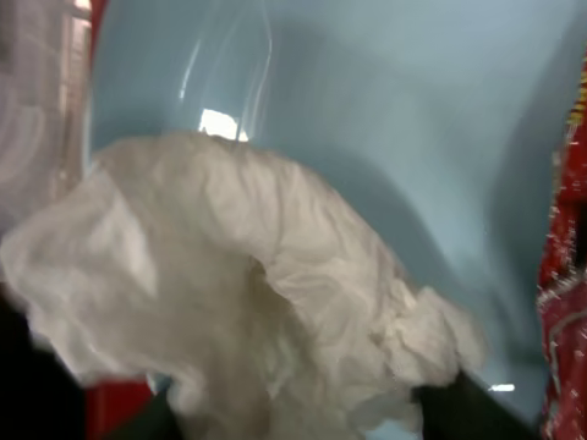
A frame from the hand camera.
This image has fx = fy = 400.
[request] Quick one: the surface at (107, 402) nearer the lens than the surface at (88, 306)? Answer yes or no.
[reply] No
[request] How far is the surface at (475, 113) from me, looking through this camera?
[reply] Approx. 3.8 inches
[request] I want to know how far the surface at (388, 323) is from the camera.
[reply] Approx. 3.3 inches
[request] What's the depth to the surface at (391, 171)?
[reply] Approx. 4.0 inches
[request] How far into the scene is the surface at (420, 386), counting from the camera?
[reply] Approx. 3.3 inches
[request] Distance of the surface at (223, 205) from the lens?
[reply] Approx. 3.5 inches
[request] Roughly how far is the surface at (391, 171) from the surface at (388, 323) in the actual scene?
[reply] Approx. 1.6 inches
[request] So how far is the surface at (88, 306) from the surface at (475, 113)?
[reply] Approx. 3.8 inches
